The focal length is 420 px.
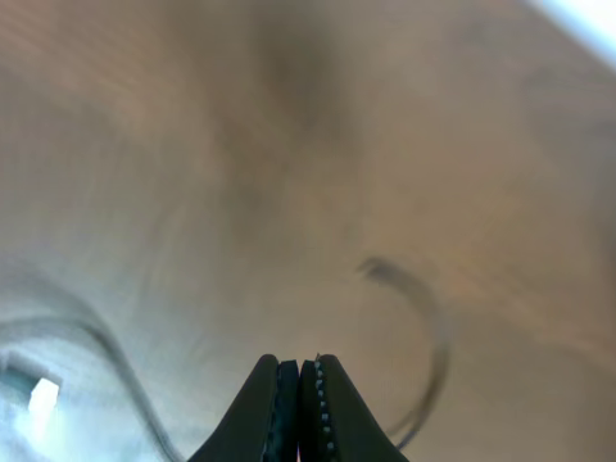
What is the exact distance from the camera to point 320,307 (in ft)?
1.17

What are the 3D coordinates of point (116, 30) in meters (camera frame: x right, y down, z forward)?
(-0.146, -0.153, 0.312)

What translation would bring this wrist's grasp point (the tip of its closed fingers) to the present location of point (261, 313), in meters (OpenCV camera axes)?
(-0.035, 0.033, 0.243)

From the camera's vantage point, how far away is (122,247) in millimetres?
304

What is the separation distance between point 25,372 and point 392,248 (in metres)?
0.30

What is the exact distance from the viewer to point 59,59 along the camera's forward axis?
0.975 ft

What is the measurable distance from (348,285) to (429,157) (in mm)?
149

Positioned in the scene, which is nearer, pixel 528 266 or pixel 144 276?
pixel 144 276

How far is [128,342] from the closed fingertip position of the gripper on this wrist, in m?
0.25

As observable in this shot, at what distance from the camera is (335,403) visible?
2.73 inches

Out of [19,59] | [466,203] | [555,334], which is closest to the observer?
[19,59]

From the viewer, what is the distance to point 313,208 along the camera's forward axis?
35.9 cm

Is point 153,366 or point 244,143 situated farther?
point 244,143

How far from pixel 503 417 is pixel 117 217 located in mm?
405

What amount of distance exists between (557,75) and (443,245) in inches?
9.99

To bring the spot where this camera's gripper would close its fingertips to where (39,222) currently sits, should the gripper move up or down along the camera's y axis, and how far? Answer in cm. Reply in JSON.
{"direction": "up", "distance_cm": 4.0}

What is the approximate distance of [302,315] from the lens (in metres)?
0.35

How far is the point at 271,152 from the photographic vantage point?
0.35m

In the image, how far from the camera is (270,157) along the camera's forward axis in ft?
1.14

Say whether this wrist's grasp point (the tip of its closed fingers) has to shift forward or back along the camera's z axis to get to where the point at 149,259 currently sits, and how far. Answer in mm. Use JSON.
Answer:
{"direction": "forward", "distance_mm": 216}

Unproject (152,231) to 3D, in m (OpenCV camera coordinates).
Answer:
(-0.118, 0.001, 0.312)

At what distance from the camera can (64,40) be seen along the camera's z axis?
0.981ft

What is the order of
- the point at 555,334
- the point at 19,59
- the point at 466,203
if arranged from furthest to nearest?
the point at 555,334, the point at 466,203, the point at 19,59

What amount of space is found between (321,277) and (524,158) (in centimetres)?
26.4

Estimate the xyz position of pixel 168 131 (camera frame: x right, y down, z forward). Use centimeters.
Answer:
(-10.8, -7.7, 32.1)

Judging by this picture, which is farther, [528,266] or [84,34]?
[528,266]

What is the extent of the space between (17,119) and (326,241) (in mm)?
249
